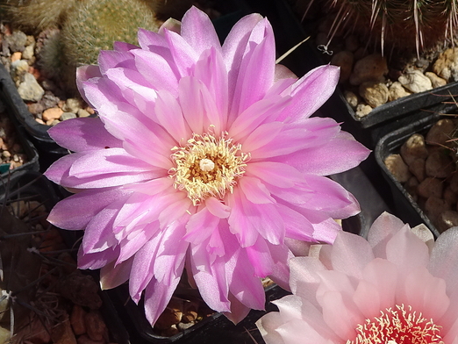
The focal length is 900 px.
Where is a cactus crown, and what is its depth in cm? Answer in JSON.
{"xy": [103, 25], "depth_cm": 27.1}
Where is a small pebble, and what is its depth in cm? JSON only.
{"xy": [452, 220], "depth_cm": 26.6}
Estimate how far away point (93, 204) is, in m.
0.21
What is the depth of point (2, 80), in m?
0.28
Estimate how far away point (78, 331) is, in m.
0.26
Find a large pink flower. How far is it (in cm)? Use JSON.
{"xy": [202, 163], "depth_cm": 21.2}
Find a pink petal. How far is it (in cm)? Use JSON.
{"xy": [254, 68], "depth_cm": 20.4}
